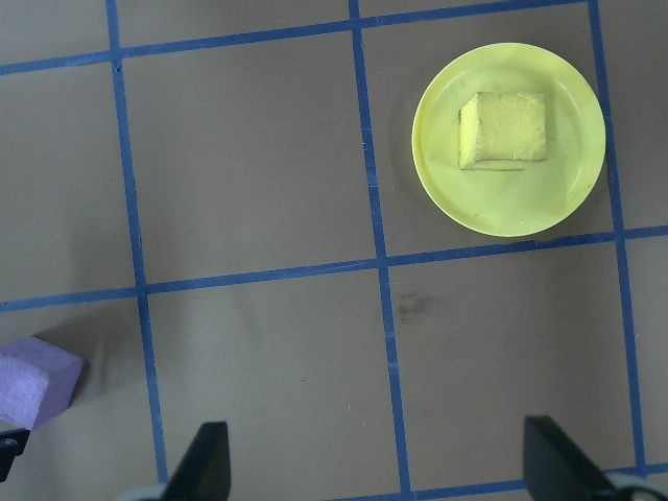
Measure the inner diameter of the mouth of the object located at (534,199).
17 centimetres

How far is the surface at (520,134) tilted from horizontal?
1°

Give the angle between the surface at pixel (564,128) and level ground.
4°

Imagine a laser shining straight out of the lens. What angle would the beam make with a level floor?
88°

